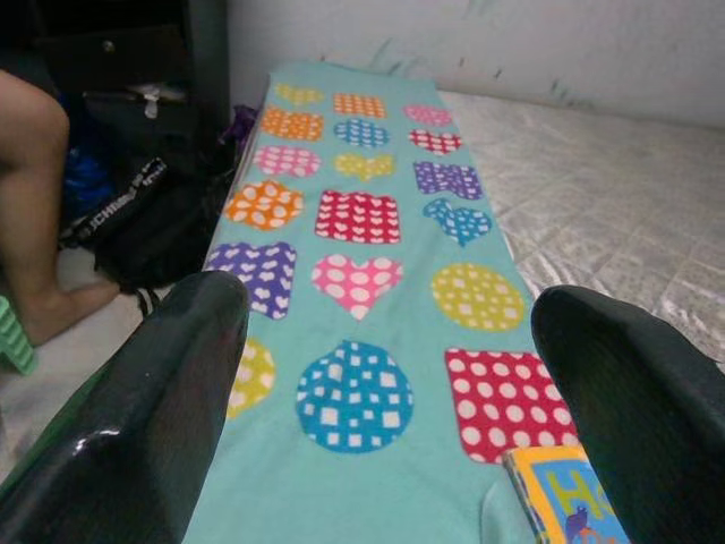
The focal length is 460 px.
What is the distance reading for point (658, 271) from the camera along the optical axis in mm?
787

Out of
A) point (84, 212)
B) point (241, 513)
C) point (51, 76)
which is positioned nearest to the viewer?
point (241, 513)

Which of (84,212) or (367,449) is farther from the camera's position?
(84,212)

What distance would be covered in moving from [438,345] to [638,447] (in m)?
0.506

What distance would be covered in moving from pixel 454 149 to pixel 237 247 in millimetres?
615

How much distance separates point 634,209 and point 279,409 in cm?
86.9

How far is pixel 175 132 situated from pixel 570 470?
1.061 meters

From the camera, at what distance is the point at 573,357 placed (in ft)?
0.284

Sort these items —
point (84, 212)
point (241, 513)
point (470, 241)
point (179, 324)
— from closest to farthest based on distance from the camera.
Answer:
point (179, 324) < point (241, 513) < point (470, 241) < point (84, 212)

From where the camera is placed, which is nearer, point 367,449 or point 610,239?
point 367,449

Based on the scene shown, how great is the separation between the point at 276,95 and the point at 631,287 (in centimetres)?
86.0

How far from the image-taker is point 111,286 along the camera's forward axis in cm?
109.3

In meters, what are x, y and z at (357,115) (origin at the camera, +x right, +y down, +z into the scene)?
(-0.019, -0.376, 1.110)

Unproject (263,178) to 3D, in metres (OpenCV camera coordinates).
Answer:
(-0.178, -0.161, 0.802)

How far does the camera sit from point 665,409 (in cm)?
6.3

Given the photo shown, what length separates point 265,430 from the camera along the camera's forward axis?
0.444 metres

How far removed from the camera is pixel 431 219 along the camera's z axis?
79.4 centimetres

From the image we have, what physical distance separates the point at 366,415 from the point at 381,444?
0.035 meters

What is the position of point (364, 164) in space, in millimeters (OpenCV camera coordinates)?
(-3, -210, 913)

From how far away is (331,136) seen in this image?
98.9 cm

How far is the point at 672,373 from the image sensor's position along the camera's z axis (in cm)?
6.4

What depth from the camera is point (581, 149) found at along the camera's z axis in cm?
120.6

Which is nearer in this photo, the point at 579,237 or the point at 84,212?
the point at 579,237
